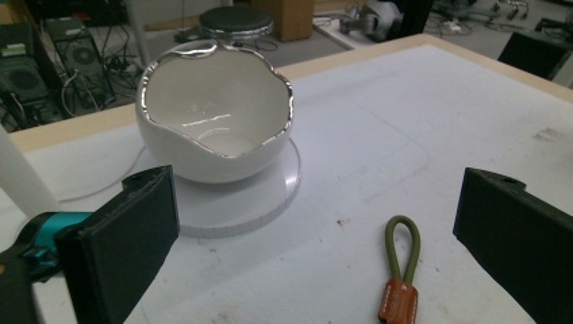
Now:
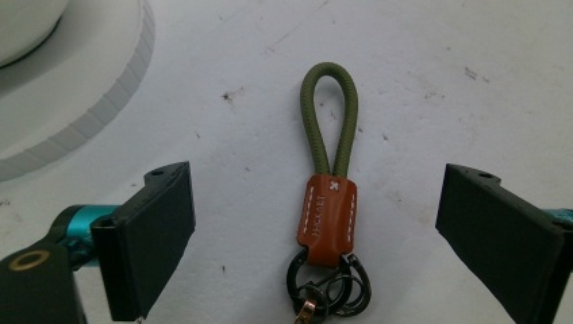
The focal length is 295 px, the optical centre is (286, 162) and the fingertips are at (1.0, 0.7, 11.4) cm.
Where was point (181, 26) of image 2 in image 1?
[316, 178]
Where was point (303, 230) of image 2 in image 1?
[383, 310]
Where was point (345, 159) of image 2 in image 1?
[411, 274]
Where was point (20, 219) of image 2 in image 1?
[220, 261]
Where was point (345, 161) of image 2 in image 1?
[411, 275]
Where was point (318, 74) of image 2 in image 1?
[396, 221]
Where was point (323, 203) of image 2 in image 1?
[397, 295]
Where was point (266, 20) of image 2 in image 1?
[365, 184]
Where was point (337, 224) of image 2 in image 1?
[405, 311]
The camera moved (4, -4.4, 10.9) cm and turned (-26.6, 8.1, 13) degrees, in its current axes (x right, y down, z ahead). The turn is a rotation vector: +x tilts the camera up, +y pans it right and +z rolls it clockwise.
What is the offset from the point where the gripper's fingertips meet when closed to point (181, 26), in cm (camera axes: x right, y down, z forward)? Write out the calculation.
In image 1: (316, 178)
Lens distortion: small
Corrected for the turn = (316, 178) rotated by (26.6, -8.1, -13) degrees = (261, 32)
Shift in x = 261 - 181 = 80 px
Pixels from centre = 261 - 286 = -25 px
Depth = (focal length * move right - pixels from centre * move ahead) / shift = (295 * 4 - (-25) * 10.9) / 80 = (1180 - (-272.5)) / 80 = 1452.5 / 80 = 18.2 cm
Right of the camera = (x - centre x) * depth / focal length = (181 - 286) * 18.2 / 295 = -6.5 cm
Down from the camera = (y - centre y) * depth / focal length = (26 - 162) * 18.2 / 295 = -8.4 cm
Offset = (right, down, depth) - fingertips = (-6.5, -8.4, 18.2) - (1.0, 0.7, 11.4) = (-7.5, -9.1, 6.8) cm
Would the fingertips close on that exact spot? no
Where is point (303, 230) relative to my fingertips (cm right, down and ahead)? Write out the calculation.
In image 1: (383, 310)
Lens distortion: small
Corrected for the turn = (383, 310) rotated by (26.6, -8.1, -13) degrees = (344, 143)
Shift in y = 143 - 230 = -87 px
Pixels from centre = 143 - 162 = -19 px
Depth = (focal length * move down - pixels from centre * move ahead) / shift = (295 * (-4.4) - (-19) * 10.9) / (-87) = (-1298 - (-207.1)) / (-87) = -1090.9 / (-87) = 12.5 cm
Right of the camera = (x - centre x) * depth / focal length = (303 - 286) * 12.5 / 295 = 0.7 cm
Down from the camera = (y - centre y) * depth / focal length = (230 - 162) * 12.5 / 295 = 2.9 cm
Offset = (right, down, depth) - fingertips = (0.7, 2.9, 12.5) - (1.0, 0.7, 11.4) = (-0.3, 2.2, 1.1) cm
Would the fingertips close on that exact spot? no
